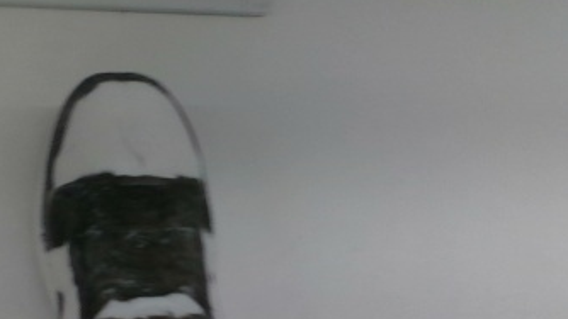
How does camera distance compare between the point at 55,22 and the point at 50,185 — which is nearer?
the point at 50,185

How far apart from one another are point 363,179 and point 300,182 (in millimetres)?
23

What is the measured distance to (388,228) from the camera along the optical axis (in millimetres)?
272

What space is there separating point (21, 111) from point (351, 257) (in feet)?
0.404

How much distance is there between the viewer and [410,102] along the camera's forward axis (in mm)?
290

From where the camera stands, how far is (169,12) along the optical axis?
28.2 centimetres

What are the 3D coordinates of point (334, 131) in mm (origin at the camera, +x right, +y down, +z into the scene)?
(18, -10, 280)

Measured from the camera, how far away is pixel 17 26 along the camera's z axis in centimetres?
26.7

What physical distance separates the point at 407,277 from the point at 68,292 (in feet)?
0.390

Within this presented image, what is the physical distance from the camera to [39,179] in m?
0.250

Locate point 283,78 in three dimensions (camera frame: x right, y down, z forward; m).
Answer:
(0.000, -0.029, 0.283)

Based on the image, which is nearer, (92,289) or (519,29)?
(92,289)

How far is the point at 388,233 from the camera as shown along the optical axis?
27.2 centimetres

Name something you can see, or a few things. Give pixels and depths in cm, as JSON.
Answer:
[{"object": "shoe", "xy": [135, 285], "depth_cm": 20.0}]

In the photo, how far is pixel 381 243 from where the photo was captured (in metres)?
0.270

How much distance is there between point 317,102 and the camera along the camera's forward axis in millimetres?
283

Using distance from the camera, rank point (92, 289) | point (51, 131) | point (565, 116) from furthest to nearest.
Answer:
point (565, 116)
point (51, 131)
point (92, 289)
